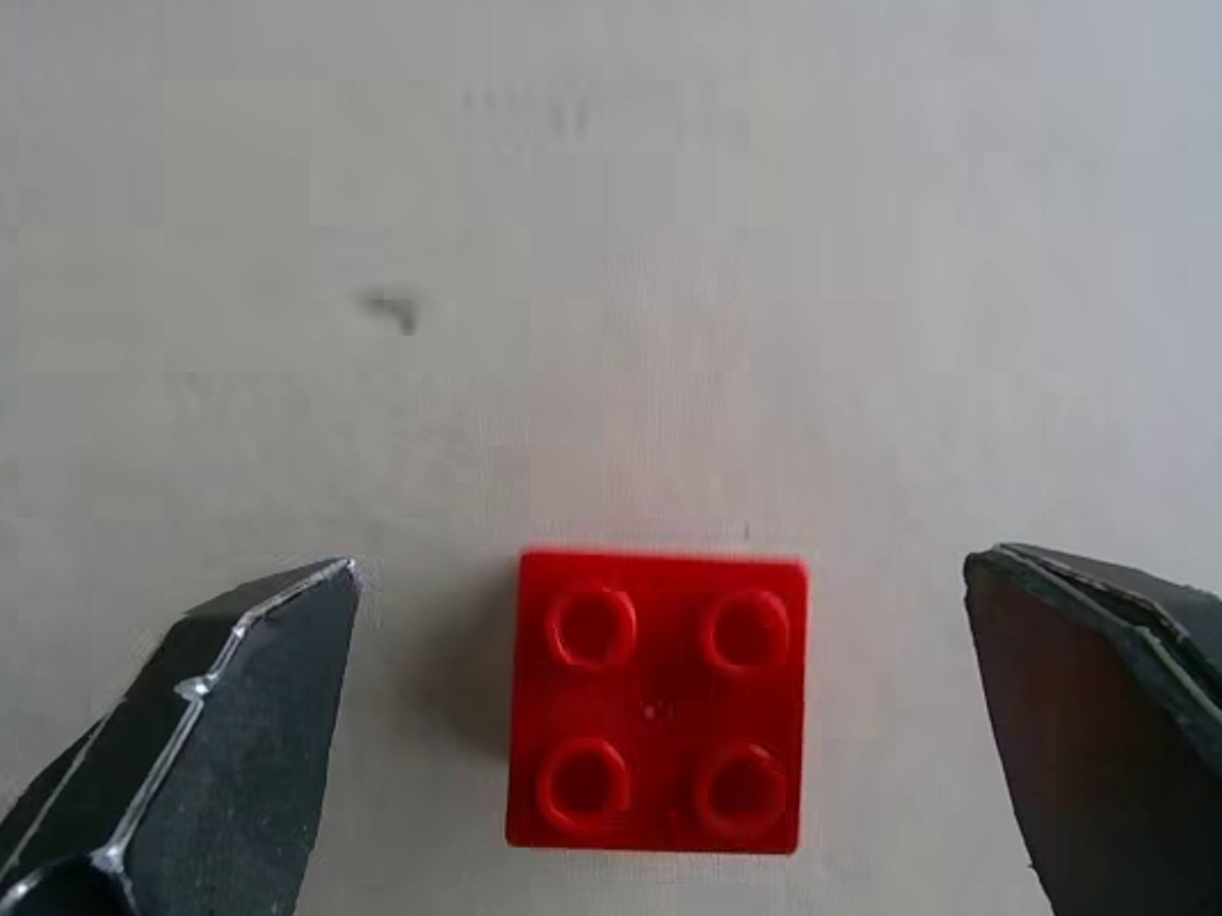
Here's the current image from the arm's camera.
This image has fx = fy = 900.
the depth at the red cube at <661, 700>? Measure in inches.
3.6 in
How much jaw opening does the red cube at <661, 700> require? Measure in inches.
1.2 in
